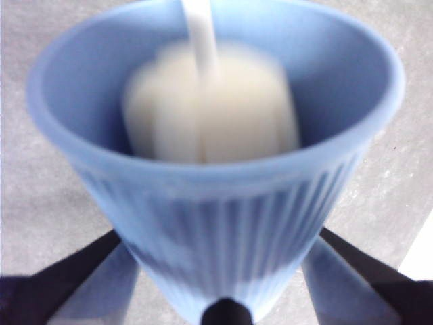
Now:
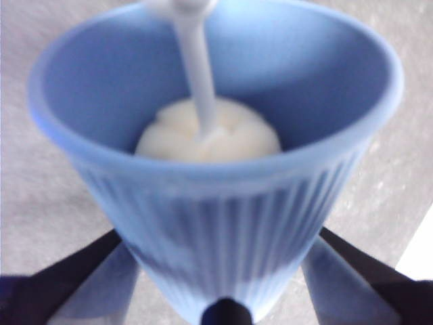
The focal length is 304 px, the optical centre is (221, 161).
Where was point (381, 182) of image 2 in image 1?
[388, 170]
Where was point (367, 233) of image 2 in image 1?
[374, 223]
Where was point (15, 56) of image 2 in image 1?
out of view
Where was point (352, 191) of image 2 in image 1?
[358, 180]
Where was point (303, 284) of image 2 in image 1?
on the gripper
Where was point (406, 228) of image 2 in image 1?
[415, 217]
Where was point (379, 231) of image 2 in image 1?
[387, 221]
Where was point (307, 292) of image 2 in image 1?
on the gripper
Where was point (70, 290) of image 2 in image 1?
on the gripper
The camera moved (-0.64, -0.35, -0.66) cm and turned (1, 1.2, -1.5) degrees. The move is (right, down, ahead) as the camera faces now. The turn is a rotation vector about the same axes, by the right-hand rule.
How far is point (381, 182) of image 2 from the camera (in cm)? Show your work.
Match in image 1: (388, 170)
Lens distortion: small
Without the rotation = (388, 170) rotated by (-1, -1.2, 1.5) degrees = (380, 179)
Shift in y = 179 − 182 = -3 px, too small to triangulate
Depth by eye ≈ 43.0 cm
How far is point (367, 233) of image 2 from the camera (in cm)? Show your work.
Match in image 1: (374, 223)
Lens distortion: small
Without the rotation = (374, 223) rotated by (-1, -1.2, 1.5) degrees = (365, 232)
Shift in x = 365 − 367 = -2 px, too small to triangulate
Depth by eye ≈ 49.5 cm
